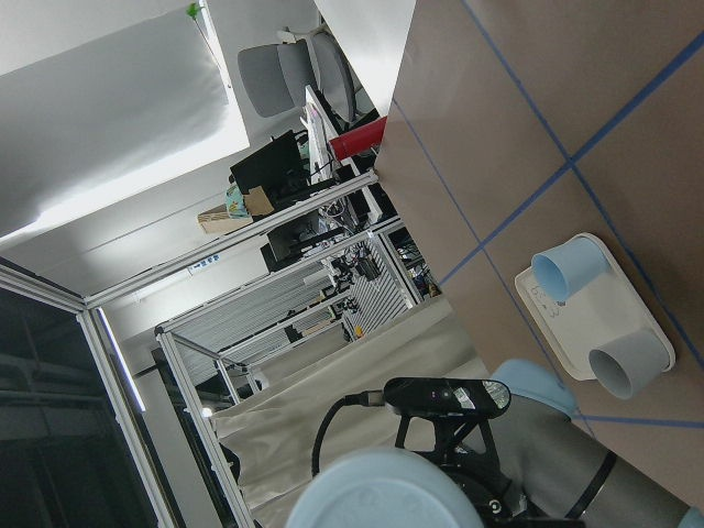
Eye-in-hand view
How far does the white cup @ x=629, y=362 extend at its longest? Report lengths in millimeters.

96 millimeters

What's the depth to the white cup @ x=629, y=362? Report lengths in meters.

0.663 meters

